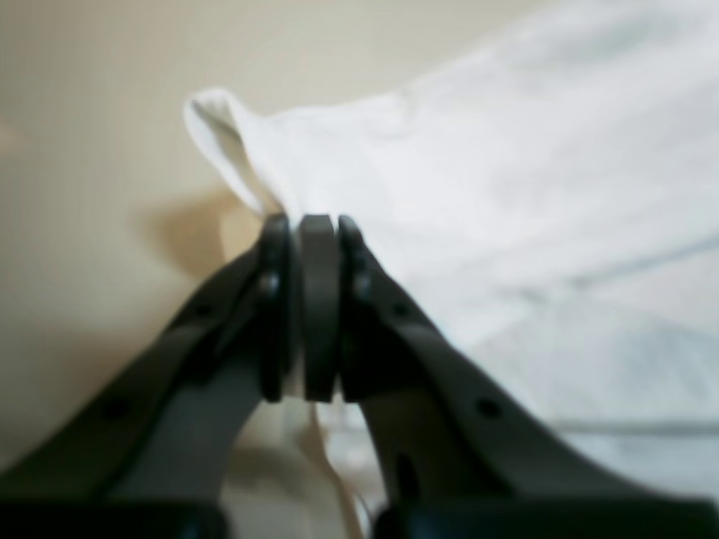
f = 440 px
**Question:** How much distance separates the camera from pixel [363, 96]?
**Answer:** In this image, the depth of pixel [363, 96] is roughly 16.9 cm.

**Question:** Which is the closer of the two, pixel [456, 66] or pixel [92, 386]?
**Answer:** Comparing pixel [456, 66] with pixel [92, 386], the nearer to the camera is pixel [456, 66].

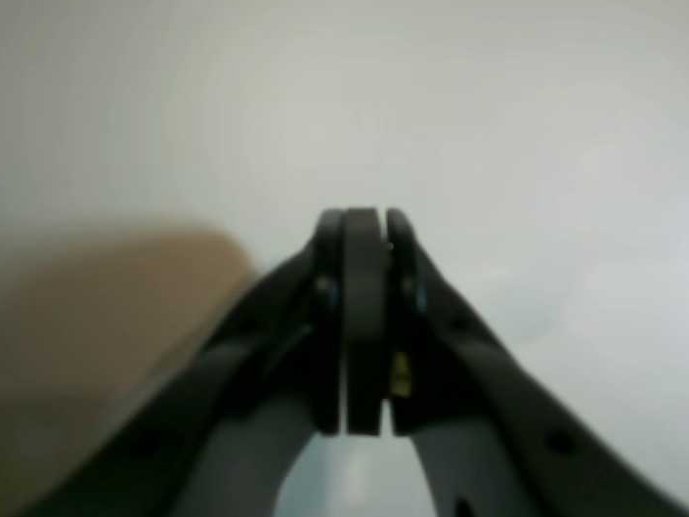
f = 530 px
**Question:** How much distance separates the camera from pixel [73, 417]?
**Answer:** In this image, the depth of pixel [73, 417] is roughly 15.5 cm.

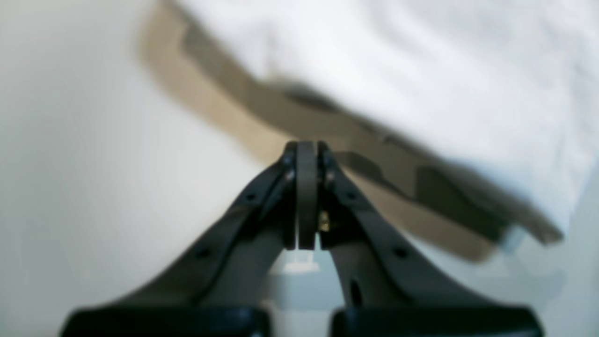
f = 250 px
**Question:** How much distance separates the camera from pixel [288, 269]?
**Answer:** In this image, the depth of pixel [288, 269] is roughly 13.5 cm.

